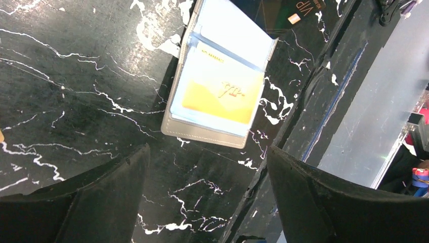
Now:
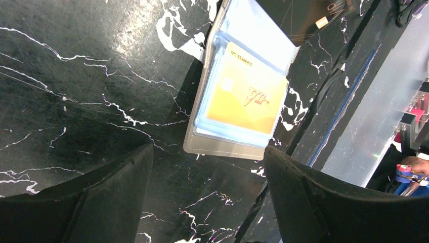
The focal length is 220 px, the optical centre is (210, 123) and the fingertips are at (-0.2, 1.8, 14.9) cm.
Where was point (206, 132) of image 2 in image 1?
[182, 118]
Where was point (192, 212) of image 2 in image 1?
[181, 197]
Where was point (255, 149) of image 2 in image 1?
[235, 138]
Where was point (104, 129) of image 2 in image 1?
[96, 114]
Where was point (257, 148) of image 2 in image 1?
[238, 137]
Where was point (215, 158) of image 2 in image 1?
[199, 146]
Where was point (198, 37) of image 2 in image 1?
[174, 38]
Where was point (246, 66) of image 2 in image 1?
[218, 63]
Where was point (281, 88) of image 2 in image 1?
[257, 82]
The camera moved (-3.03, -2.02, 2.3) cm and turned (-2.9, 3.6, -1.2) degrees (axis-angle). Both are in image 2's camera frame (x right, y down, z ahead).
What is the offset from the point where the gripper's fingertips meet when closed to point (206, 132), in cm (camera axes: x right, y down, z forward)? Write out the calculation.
Match in image 1: (182, 118)
Lens distortion: small
With the camera's turn undone = (182, 118) rotated by (2.9, -3.6, 1.2) degrees = (168, 106)
Parallax in x = 168 - 206 = -38 px
Pixels from centre = 168 - 210 = -42 px
Depth = (focal length * move right - pixels from centre * move ahead) / parallax = (220 * (-3.03) - (-42) * 2.3) / (-38) = (-666.6 - (-96.6)) / (-38) = -570 / (-38) = 15.0 cm
Right of the camera = (x - centre x) * depth / focal length = (206 - 210) * 15.0 / 220 = -0.3 cm
Down from the camera = (y - centre y) * depth / focal length = (132 - 123) * 15.0 / 220 = 0.6 cm
From the fingertips = (right, down, depth) - fingertips = (-0.3, 0.6, 15.0) - (-0.2, 1.8, 14.9) = (-0.1, -1.2, 0.1) cm
Between the fingers? maybe
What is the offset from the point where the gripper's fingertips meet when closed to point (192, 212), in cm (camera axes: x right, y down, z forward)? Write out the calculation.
Match in image 1: (181, 197)
Lens distortion: small
With the camera's turn undone = (181, 197) rotated by (2.9, -3.6, 1.2) degrees = (166, 185)
Parallax in y = 185 - 212 = -27 px
Pixels from centre = 185 - 123 = 62 px
Depth = (focal length * move down - pixels from centre * move ahead) / parallax = (220 * (-2.02) - 62 * 2.3) / (-27) = (-444.4 - 142.6) / (-27) = -587 / (-27) = 21.7 cm
Right of the camera = (x - centre x) * depth / focal length = (192 - 210) * 21.7 / 220 = -1.8 cm
Down from the camera = (y - centre y) * depth / focal length = (212 - 123) * 21.7 / 220 = 8.8 cm
From the fingertips = (right, down, depth) - fingertips = (-1.8, 8.8, 21.7) - (-0.2, 1.8, 14.9) = (-1.6, 7.0, 6.8) cm
Between the fingers? no
